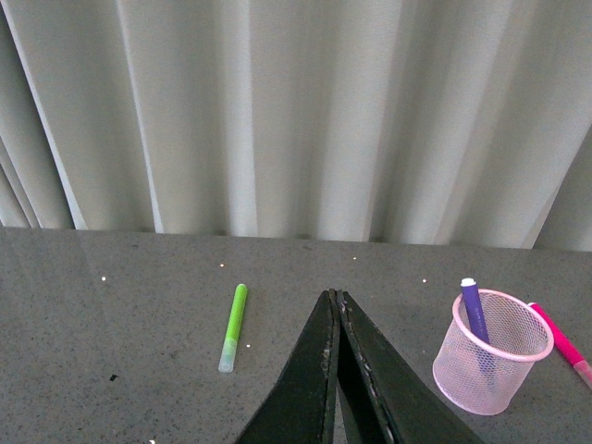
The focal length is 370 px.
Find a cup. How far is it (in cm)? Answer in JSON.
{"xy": [479, 375], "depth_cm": 35.1}
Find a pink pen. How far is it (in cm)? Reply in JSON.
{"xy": [566, 347], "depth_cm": 44.4}
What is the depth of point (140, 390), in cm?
37.7
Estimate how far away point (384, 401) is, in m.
0.062
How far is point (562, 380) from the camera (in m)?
0.415
